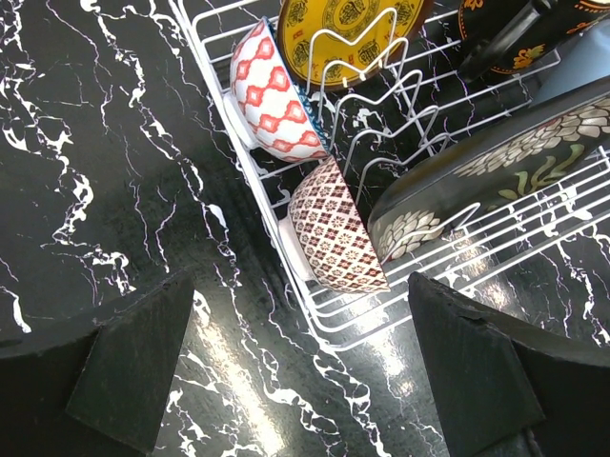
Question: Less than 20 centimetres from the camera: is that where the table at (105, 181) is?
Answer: no

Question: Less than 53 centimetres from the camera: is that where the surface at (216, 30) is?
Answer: yes

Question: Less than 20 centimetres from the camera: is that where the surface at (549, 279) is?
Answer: no

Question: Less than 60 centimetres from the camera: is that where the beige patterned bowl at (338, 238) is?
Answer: yes

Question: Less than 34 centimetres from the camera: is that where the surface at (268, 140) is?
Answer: yes

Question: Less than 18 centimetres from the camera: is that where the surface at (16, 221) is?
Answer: no

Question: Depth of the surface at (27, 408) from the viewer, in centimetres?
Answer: approximately 6.0 centimetres

